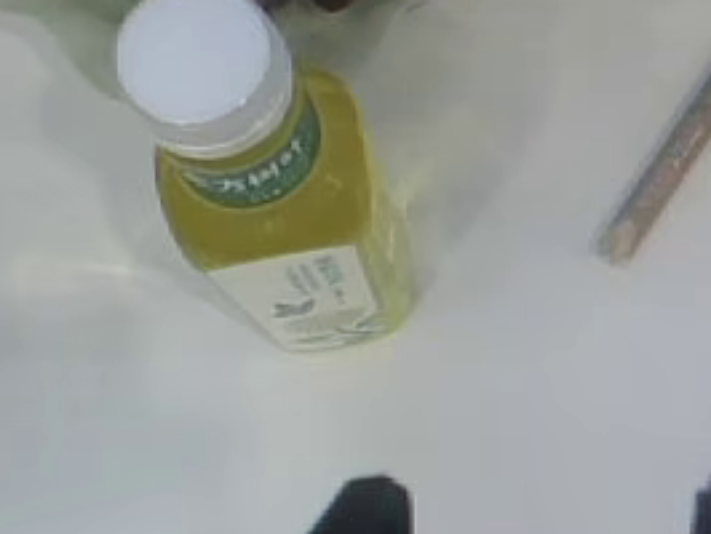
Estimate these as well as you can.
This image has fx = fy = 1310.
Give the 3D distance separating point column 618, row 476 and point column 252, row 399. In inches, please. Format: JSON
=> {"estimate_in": 5}
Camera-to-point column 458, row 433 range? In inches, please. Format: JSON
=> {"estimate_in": 19}
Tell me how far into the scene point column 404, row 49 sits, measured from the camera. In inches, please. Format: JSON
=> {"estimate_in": 21}
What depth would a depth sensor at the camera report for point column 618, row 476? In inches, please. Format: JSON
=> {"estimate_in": 19}
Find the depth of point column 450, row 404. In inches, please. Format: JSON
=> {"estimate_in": 19}
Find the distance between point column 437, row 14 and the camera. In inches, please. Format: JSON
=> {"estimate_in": 21}
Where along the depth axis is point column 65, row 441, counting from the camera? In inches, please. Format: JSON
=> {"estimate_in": 20}
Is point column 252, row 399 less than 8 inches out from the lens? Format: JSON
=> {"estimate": false}
